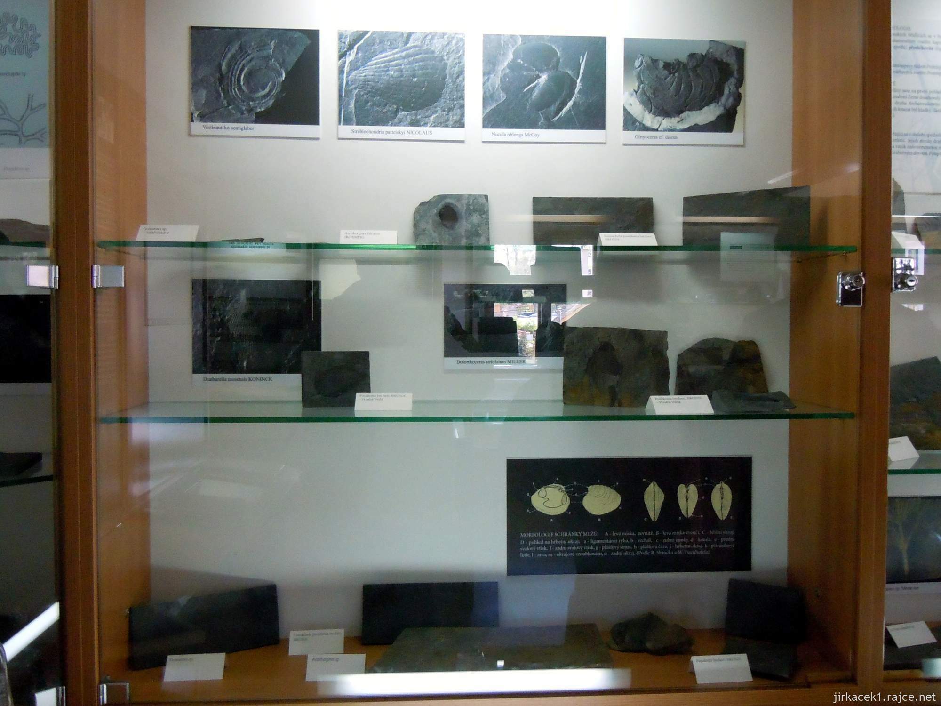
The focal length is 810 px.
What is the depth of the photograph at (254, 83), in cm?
134.6
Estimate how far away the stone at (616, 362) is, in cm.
132.7
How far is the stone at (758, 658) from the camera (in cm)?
128.0
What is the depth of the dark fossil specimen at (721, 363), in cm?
136.8
